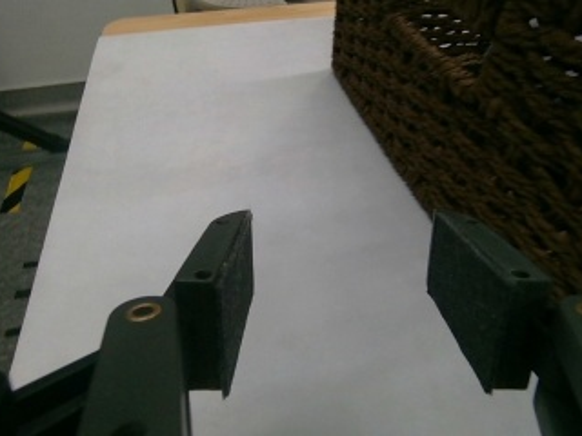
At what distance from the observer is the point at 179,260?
0.188 meters

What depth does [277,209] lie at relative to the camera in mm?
209

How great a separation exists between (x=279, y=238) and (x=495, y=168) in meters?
0.101

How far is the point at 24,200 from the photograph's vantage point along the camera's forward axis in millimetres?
900

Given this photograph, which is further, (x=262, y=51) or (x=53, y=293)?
(x=262, y=51)

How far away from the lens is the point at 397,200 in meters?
0.211

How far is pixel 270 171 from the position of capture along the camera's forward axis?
0.229 meters

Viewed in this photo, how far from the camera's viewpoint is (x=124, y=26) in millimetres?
390

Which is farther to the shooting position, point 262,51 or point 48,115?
point 48,115

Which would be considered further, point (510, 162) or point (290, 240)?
point (290, 240)

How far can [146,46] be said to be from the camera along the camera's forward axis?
34.5 centimetres

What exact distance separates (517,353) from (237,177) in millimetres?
179

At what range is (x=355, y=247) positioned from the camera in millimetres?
190

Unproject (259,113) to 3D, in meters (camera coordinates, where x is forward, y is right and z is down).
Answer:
(0.270, -0.022, -0.071)

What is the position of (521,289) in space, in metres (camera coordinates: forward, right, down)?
(0.066, 0.039, 0.012)

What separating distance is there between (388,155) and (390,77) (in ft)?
0.144

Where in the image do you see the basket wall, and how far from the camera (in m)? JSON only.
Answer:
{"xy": [553, 137], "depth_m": 0.124}

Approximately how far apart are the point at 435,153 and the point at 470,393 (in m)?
0.105
